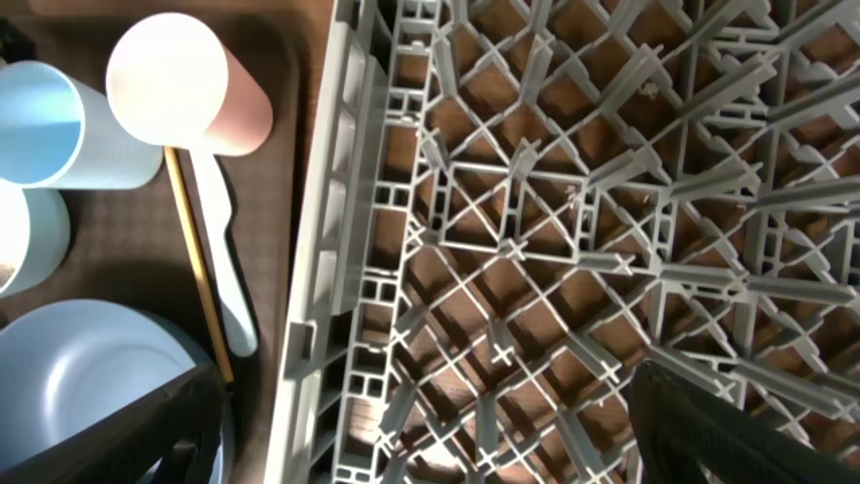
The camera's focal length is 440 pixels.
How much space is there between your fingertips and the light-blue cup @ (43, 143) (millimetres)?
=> 341 mm
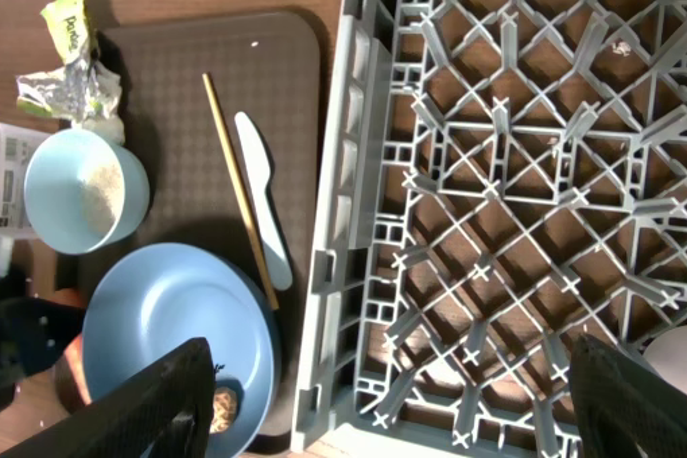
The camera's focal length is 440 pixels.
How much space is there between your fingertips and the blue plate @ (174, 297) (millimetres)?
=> 404 mm
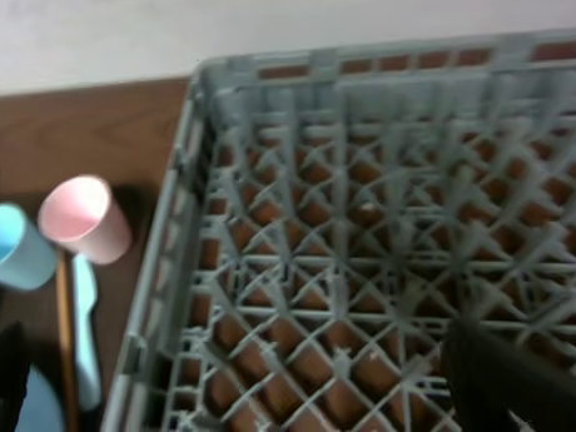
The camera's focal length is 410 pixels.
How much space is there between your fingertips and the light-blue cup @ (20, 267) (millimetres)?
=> 400 mm
